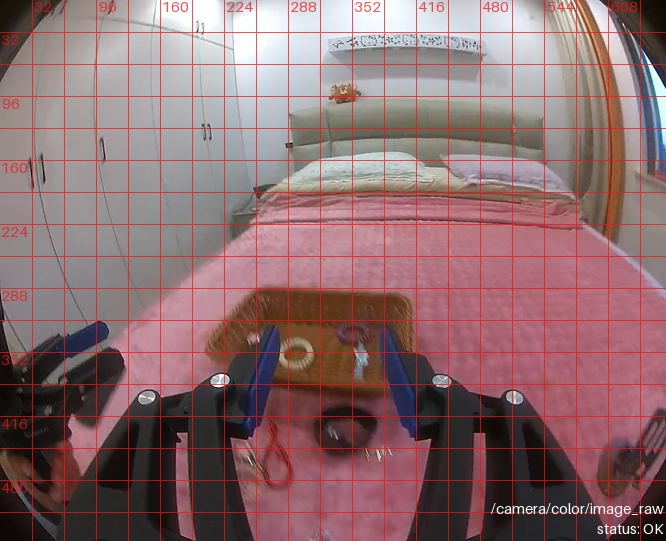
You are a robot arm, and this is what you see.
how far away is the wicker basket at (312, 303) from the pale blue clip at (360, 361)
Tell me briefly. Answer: Roughly 14.1 centimetres in a straight line.
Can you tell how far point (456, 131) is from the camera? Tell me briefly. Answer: Roughly 136.8 centimetres.
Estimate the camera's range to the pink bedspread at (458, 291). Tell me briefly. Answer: The depth is 49.0 centimetres.
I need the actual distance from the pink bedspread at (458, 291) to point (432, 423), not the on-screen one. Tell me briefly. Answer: That's roughly 49.0 centimetres.
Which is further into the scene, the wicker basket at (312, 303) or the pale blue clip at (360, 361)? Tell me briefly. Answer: The wicker basket is deeper.
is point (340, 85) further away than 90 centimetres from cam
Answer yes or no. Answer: yes
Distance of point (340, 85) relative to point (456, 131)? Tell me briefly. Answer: I'd say 88.1 centimetres.
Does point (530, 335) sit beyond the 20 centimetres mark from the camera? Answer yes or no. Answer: yes
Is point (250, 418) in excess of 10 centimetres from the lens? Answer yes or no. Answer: no
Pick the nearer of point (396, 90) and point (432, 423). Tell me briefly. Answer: It's point (432, 423).
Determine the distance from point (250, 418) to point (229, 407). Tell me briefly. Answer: Roughly 0.7 centimetres in a straight line.
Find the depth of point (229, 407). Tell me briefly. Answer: Estimated at 6.6 centimetres.
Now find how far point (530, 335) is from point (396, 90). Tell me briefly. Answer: Estimated: 181.7 centimetres.
